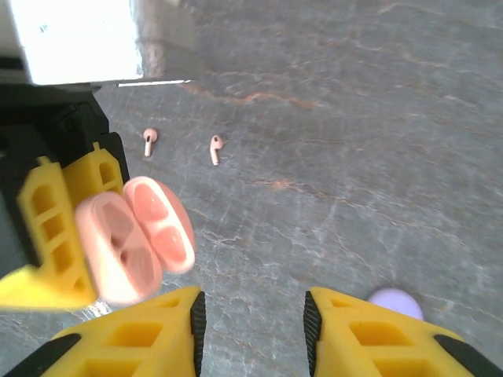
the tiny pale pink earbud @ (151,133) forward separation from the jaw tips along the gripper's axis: 27.9 cm
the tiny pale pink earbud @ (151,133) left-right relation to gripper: left
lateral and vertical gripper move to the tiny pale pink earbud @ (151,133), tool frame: left: 12.1 cm, then down: 2.9 cm
